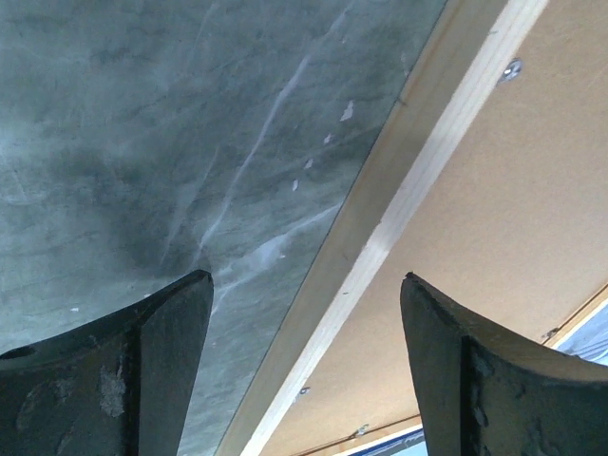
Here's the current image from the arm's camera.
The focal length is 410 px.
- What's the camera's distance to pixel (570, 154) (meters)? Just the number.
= 0.184
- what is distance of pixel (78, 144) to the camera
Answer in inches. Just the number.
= 4.1
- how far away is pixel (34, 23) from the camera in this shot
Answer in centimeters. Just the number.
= 8.5
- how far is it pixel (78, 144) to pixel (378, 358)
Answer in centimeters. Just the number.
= 21.0
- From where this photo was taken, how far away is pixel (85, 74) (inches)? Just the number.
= 3.7
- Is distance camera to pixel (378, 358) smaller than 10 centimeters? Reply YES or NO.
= NO
